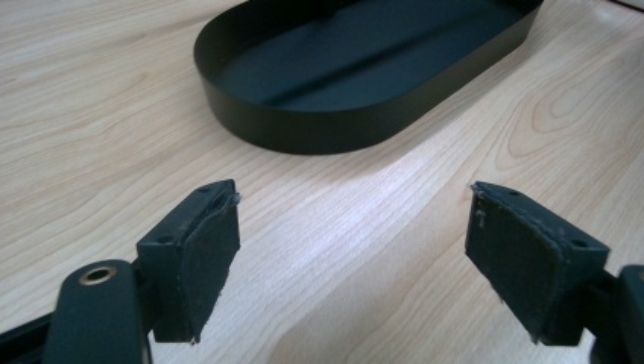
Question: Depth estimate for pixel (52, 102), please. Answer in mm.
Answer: It's 218 mm away.

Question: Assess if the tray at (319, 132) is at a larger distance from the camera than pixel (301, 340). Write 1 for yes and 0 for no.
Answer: 1

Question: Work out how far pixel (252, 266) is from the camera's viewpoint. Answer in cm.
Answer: Estimated at 14.2 cm.

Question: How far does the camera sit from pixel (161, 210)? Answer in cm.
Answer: Estimated at 16.1 cm.

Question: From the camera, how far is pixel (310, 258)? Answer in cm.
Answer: Close to 14.4 cm.

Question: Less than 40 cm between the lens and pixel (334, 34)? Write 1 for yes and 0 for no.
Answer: 1

